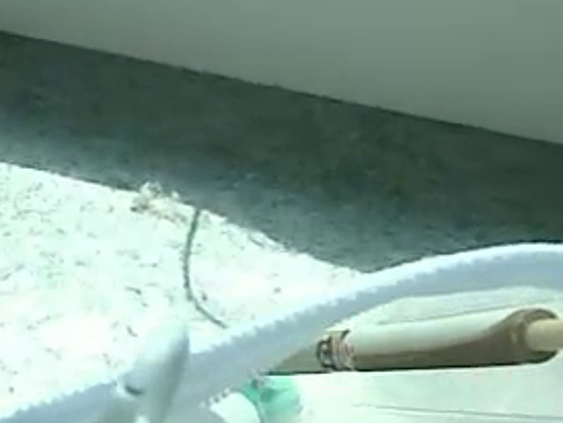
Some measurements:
depth of the spot at pixel (x=276, y=126) relative to the spot at pixel (x=311, y=276), how much more
Use centimeters. Around 9.1 centimetres
What's the distance from my viewpoint to the spot at pixel (x=391, y=208) (centimeters)? Around 45.3 centimetres
Give me the depth of the spot at pixel (x=72, y=9). Use centimeters. Around 53.2 centimetres
Camera-to-spot at pixel (x=91, y=315) range (centimeters)? Around 37.1 centimetres
Is the spot at pixel (x=35, y=378) further away from the camera than the spot at pixel (x=434, y=31)? True or false? False
